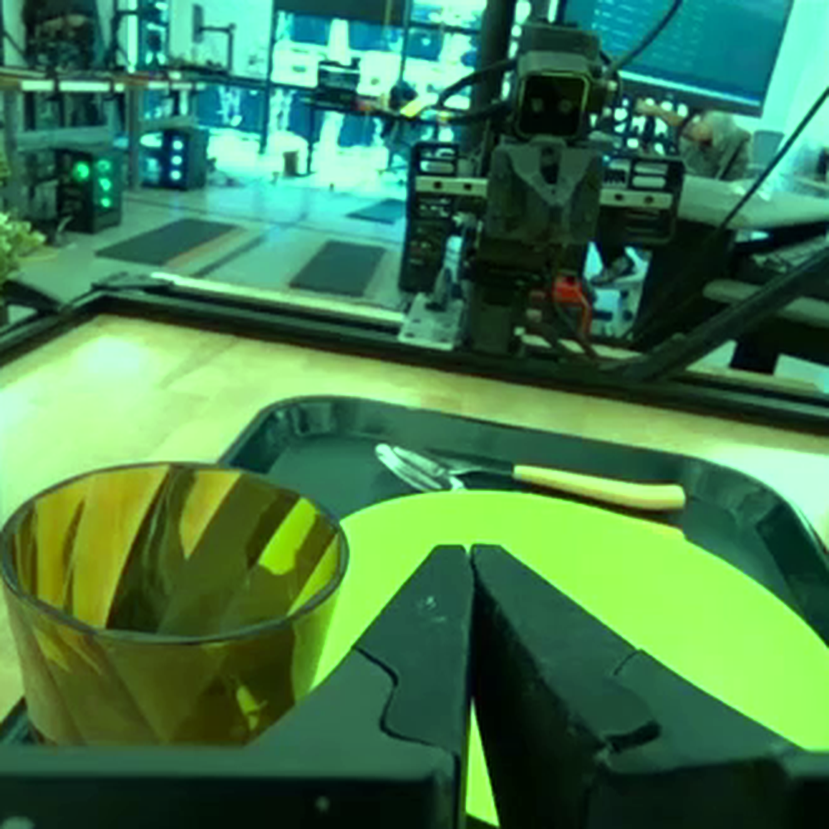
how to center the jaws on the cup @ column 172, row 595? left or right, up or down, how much 80 millimetres to the left, 78 millimetres down.
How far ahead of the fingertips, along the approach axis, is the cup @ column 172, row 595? Around 135 millimetres.
